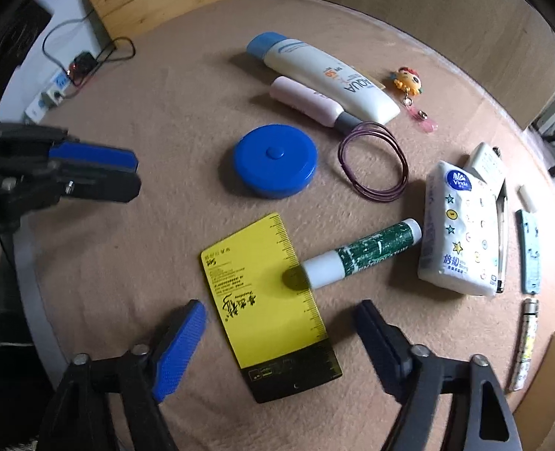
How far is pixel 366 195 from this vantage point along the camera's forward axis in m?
0.133

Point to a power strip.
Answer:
[50, 94]

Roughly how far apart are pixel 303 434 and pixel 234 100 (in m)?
0.240

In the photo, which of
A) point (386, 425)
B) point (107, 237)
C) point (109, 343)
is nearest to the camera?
point (386, 425)

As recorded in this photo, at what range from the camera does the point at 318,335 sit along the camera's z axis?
109 mm

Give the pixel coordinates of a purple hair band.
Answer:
[373,161]

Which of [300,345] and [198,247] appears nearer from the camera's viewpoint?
[300,345]

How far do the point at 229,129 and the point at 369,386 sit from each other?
0.192m

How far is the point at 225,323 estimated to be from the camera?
0.113 m

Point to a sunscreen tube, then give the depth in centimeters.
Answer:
(323, 77), 14.3 centimeters

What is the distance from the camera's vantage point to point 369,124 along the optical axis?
0.138 meters

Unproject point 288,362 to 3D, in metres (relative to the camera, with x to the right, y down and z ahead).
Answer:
(0.006, 0.071, 0.105)

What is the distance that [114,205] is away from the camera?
0.142 meters

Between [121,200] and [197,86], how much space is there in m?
0.144

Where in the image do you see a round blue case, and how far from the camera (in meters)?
(276, 161), 0.129 meters

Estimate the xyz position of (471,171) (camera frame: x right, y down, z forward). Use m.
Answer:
(0.141, -0.043, 0.121)

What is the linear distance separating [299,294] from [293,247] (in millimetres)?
26

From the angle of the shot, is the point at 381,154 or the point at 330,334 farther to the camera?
the point at 381,154

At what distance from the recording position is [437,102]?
168 mm

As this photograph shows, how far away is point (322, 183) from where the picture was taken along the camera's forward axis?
139mm

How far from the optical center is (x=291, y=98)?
146 millimetres
